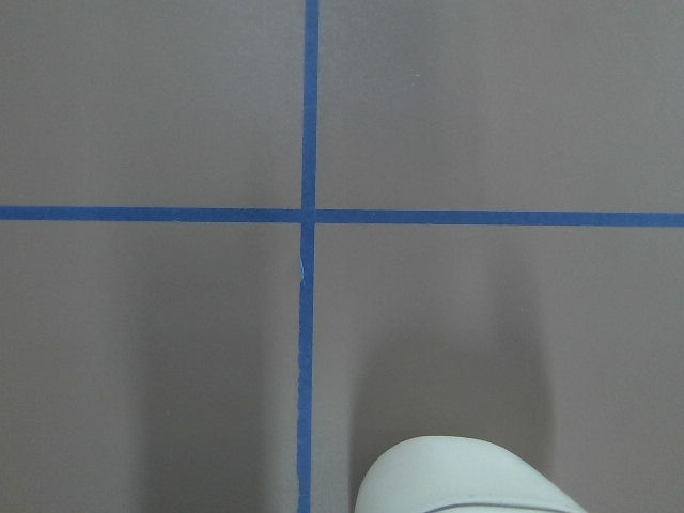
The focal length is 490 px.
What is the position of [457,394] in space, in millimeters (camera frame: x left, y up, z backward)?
(-81, -100, -351)

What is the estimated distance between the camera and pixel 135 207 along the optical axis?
35.5 cm

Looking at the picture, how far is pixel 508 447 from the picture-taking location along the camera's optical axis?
35.0cm

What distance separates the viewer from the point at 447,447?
31.5cm

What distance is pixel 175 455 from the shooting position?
34.7cm

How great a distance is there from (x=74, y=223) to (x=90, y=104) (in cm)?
8.8

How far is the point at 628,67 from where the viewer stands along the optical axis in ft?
1.198

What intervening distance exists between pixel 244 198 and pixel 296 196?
3.8 cm

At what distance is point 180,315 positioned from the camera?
1.153 feet

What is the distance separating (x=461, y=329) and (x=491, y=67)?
7.60 inches

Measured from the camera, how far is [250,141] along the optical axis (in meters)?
0.359

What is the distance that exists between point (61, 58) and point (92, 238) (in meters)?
0.135

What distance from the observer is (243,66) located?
361 mm

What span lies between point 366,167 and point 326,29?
10.6cm

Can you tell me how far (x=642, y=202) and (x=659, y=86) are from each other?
89mm

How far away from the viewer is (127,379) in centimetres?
34.9

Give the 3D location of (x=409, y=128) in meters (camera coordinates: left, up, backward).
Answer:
(-0.049, 0.092, -0.361)

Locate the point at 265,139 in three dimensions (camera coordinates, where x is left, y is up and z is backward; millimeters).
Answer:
(56, 84, -359)
